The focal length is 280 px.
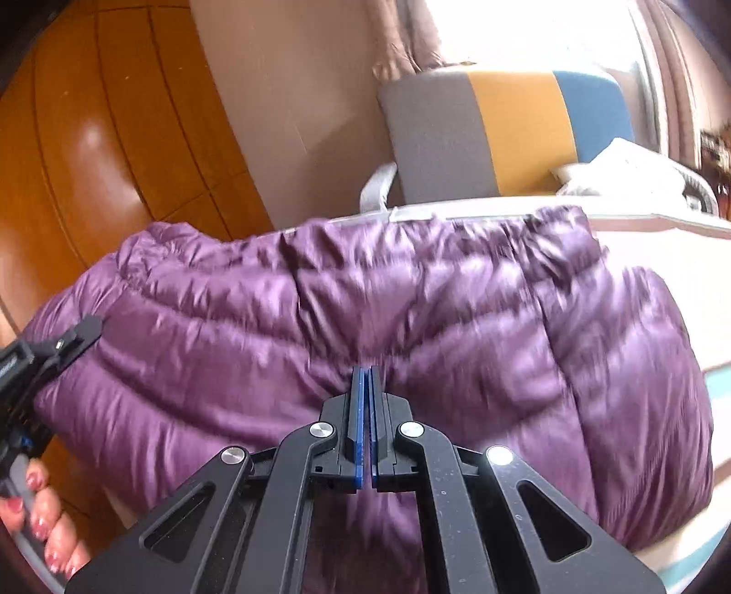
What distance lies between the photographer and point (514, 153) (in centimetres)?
81.3

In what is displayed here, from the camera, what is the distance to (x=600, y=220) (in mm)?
263

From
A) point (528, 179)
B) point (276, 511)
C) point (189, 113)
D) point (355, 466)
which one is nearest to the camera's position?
point (276, 511)

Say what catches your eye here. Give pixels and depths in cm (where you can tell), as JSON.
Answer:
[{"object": "purple puffer jacket", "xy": [366, 329]}, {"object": "grey-yellow-blue headboard", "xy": [503, 133], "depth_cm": 79.1}]

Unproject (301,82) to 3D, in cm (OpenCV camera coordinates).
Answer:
(-31.8, -110.5, 106.9)

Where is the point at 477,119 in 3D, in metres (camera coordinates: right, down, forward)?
(0.406, -0.659, 0.798)

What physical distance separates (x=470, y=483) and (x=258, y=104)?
1.713m

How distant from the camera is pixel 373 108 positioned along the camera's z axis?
1.098 metres

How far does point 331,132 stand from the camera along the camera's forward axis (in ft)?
4.027

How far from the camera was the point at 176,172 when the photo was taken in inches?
38.74

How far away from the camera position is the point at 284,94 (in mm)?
1126

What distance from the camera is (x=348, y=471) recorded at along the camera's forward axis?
6.6 cm

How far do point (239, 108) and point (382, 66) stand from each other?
0.862 meters

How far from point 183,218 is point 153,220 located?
167mm

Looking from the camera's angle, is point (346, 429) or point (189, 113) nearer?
point (346, 429)

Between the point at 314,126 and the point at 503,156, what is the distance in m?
0.939

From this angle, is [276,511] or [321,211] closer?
[276,511]

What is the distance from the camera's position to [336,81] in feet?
3.397
